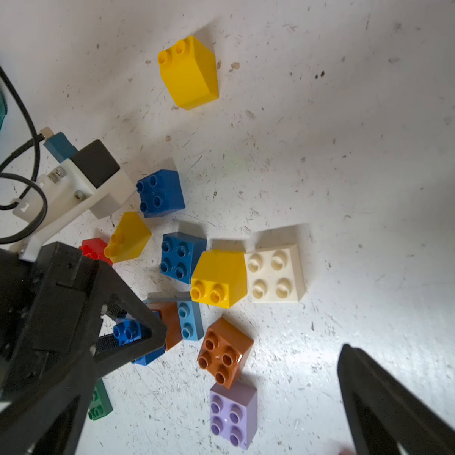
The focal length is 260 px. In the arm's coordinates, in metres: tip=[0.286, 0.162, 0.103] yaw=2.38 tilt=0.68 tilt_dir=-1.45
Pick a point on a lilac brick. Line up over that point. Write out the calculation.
Lilac brick: pixel (234, 403)
Going straight down, the gripper lands at: (279, 303)
Offset right in the image: about -0.032 m
Offset up in the image: about -0.076 m
Image right, in the arm's axes = (cos(yaw), sin(yaw)) = (cos(2.38), sin(2.38)) = (-0.724, 0.690)
Image up, in the arm's axes = (-sin(yaw), cos(yaw)) = (-0.690, -0.724)
Move = offset right * image right + offset up * image up = -0.032 * (-0.724, 0.690) + (-0.076) * (-0.690, -0.724) = (0.076, 0.033) m
New position = tip + move = (0.286, 0.162) + (0.076, 0.033) = (0.362, 0.195) m
Distance to move = sqrt(0.076^2 + 0.033^2) = 0.083 m
Already lined up (within 0.02 m)? 0.083 >= 0.02, so no
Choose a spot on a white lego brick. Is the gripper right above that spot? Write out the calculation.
White lego brick: pixel (275, 277)
Going straight down, the gripper lands at: (279, 303)
Offset right in the image: about -0.002 m
Offset up in the image: about 0.014 m
Image right, in the arm's axes = (cos(yaw), sin(yaw)) = (cos(2.38), sin(2.38)) = (-0.724, 0.690)
Image up, in the arm's axes = (-sin(yaw), cos(yaw)) = (-0.690, -0.724)
Move = offset right * image right + offset up * image up = -0.002 * (-0.724, 0.690) + 0.014 * (-0.690, -0.724) = (-0.008, -0.012) m
New position = tip + move = (0.286, 0.162) + (-0.008, -0.012) = (0.278, 0.150) m
Distance to move = sqrt((-0.008)^2 + (-0.012)^2) = 0.014 m
Lined up (within 0.02 m)? 0.014 < 0.02, so yes
